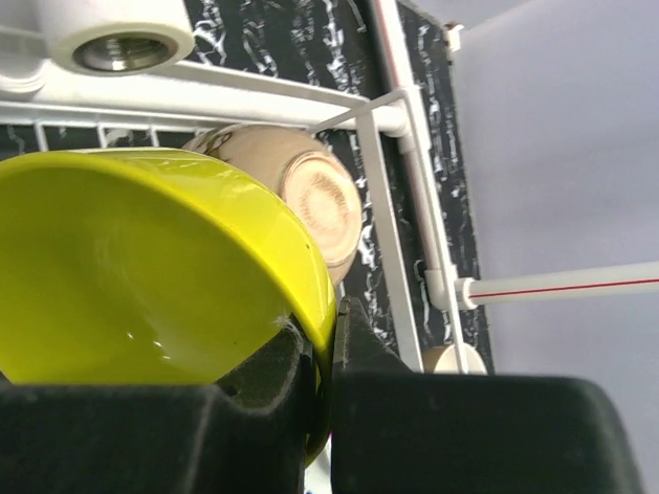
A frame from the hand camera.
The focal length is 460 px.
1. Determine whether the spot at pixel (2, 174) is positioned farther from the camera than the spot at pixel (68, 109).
No
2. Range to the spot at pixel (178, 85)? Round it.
~11 in
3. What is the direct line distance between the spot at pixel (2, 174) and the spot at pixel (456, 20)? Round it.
~26 in
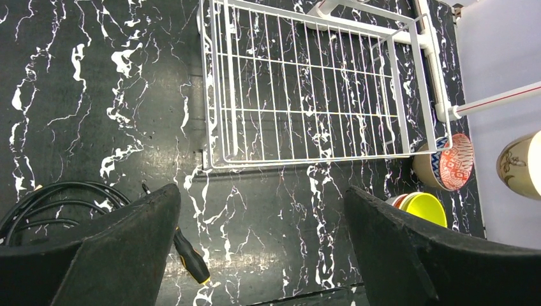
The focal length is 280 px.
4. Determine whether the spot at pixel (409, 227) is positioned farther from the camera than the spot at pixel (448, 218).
No
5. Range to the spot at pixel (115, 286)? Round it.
~3 in
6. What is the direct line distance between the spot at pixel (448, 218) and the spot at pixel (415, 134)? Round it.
~9 in
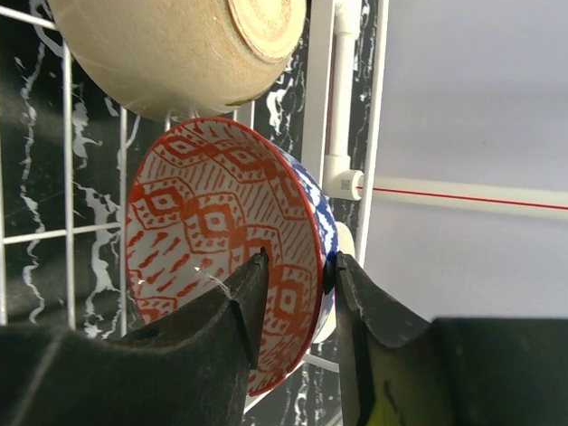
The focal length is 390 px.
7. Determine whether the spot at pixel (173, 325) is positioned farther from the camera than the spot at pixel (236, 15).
No
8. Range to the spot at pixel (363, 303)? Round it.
~4 in
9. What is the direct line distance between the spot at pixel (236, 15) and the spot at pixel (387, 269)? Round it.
~21 in
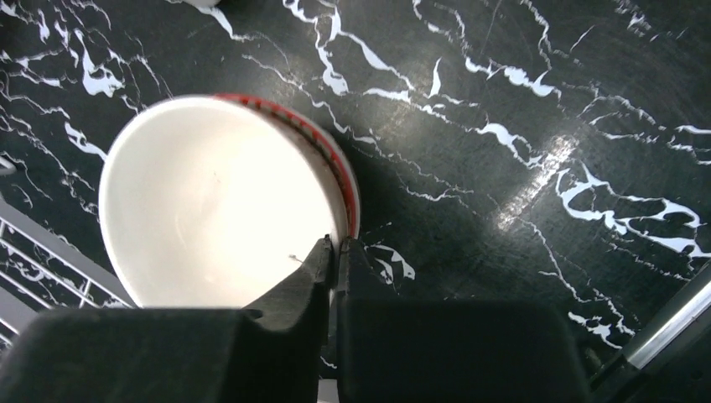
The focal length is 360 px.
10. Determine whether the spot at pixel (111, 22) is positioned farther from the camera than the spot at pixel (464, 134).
Yes
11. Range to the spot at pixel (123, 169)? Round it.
~6 in
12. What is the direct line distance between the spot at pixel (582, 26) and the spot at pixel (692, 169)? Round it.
~4 in
